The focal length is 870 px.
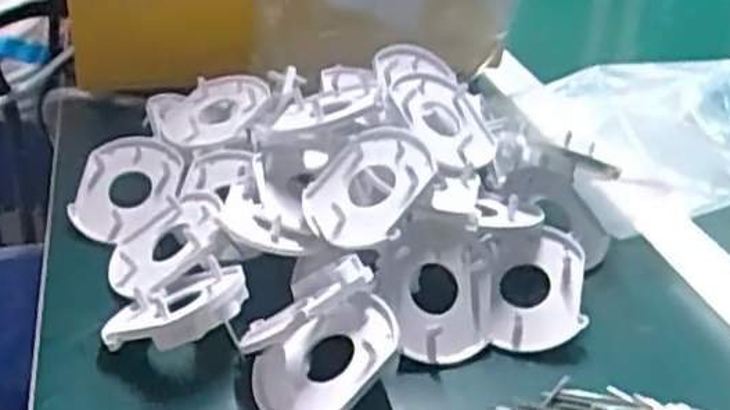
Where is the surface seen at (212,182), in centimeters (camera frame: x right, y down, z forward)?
(-8.9, -1.3, 51.3)

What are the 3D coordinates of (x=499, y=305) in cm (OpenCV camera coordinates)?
(6.8, 5.1, 44.3)

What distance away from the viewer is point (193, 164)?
516 millimetres

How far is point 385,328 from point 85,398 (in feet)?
0.47

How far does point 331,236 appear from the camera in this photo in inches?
17.10

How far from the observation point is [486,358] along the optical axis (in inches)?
16.89

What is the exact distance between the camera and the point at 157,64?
0.74 metres

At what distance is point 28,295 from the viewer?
0.74 metres

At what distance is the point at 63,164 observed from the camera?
779 mm

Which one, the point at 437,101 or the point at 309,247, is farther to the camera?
the point at 437,101

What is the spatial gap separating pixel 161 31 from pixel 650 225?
1.238ft

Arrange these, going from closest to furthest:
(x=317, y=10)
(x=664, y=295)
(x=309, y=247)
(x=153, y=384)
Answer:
1. (x=153, y=384)
2. (x=309, y=247)
3. (x=664, y=295)
4. (x=317, y=10)

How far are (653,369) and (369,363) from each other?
160 millimetres

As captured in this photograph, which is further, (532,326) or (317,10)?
(317,10)

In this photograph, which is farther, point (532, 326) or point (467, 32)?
point (467, 32)

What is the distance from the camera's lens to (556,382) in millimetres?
416

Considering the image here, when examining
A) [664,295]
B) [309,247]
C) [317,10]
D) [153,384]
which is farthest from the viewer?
[317,10]

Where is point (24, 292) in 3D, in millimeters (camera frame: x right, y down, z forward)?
(-287, 74, 739)

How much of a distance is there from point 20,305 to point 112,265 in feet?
1.04

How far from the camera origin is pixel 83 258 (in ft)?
1.61

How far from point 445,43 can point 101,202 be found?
352 millimetres

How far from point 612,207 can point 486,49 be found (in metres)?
0.20

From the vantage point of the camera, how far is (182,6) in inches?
23.12
